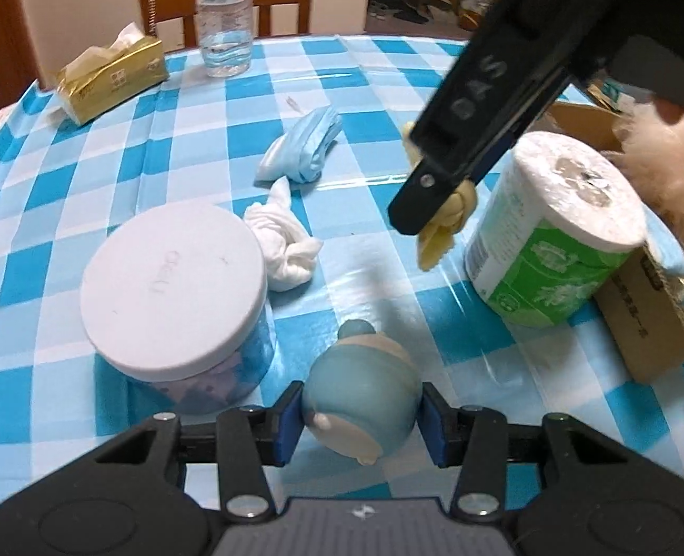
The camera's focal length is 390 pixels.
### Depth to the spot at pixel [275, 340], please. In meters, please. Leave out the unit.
0.235

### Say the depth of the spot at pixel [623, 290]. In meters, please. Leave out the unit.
0.234

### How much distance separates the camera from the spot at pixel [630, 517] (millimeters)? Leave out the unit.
43

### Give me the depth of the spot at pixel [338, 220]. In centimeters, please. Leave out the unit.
29.9

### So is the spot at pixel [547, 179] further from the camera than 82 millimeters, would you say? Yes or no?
yes

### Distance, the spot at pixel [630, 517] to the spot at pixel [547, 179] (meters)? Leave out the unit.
0.193

